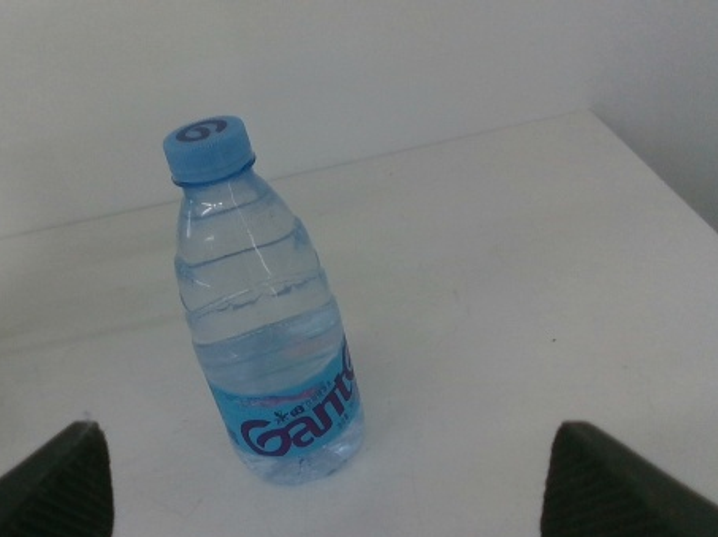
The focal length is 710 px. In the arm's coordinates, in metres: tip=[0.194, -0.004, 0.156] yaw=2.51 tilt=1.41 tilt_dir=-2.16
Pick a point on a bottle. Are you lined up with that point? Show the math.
Bottle: pixel (252, 285)
Spot straight below the gripper: below the image
Offset right in the image: about -0.032 m
Offset up in the image: about 0.155 m
Image right, in the arm's axes = (cos(yaw), sin(yaw)) = (cos(2.51), sin(2.51)) = (-0.807, 0.590)
Image up, in the arm's axes = (-sin(yaw), cos(yaw)) = (-0.590, -0.807)
Move = offset right * image right + offset up * image up = -0.032 * (-0.807, 0.590) + 0.155 * (-0.590, -0.807) = (-0.066, -0.144) m
Target = tip + move = (0.194, -0.004) + (-0.066, -0.144) = (0.128, -0.148) m
Distance to move = sqrt((-0.066)^2 + (-0.144)^2) = 0.158 m
Lined up (within 0.02 m)? 0.158 >= 0.02, so no
